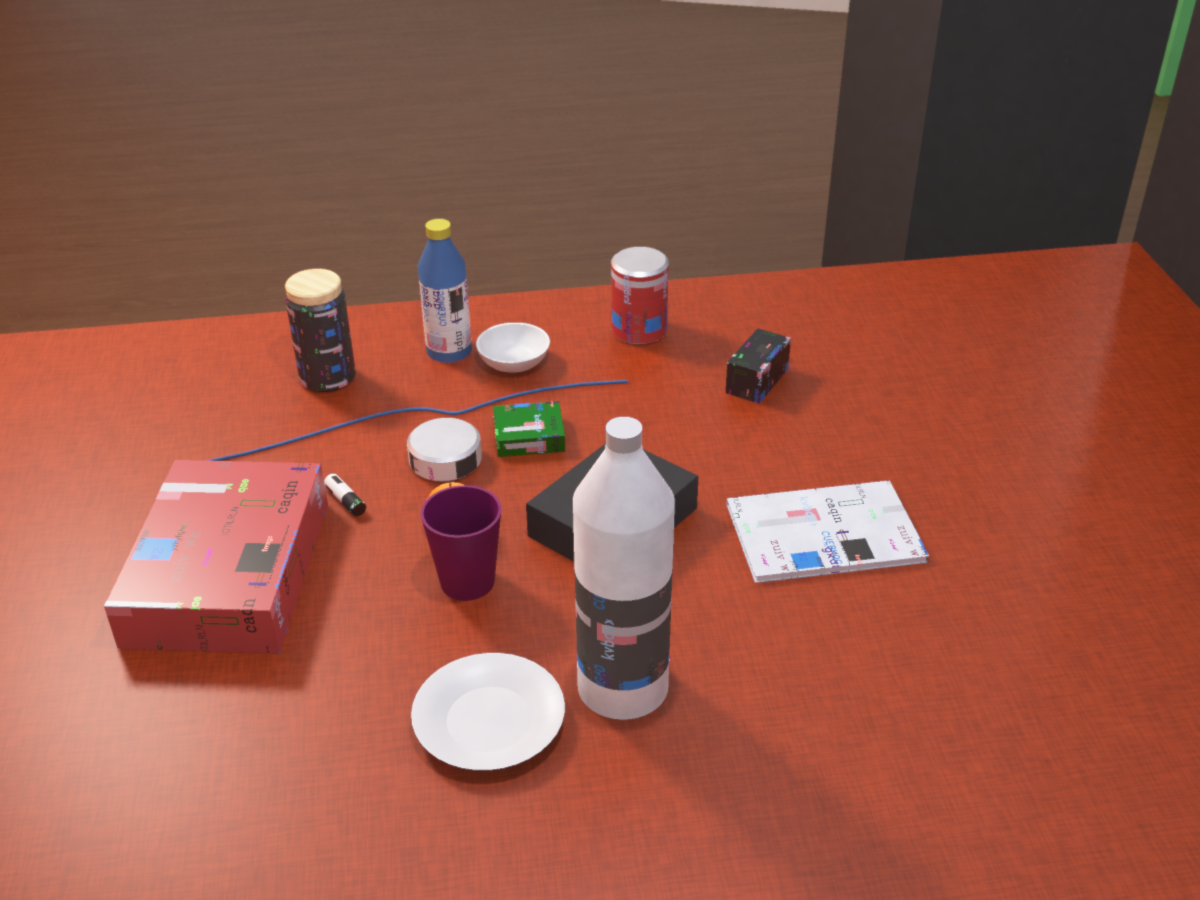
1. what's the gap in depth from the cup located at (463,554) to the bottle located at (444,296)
From the camera, the bottle located at (444,296) is more distant than the cup located at (463,554) by 1.1 feet.
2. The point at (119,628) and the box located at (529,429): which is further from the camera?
Of the point at (119,628) and the box located at (529,429), the more remote from the camera is the box located at (529,429).
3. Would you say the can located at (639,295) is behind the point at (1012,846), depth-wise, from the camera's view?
Yes.
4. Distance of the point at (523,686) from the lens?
The camera depth at the point at (523,686) is 4.3 feet.
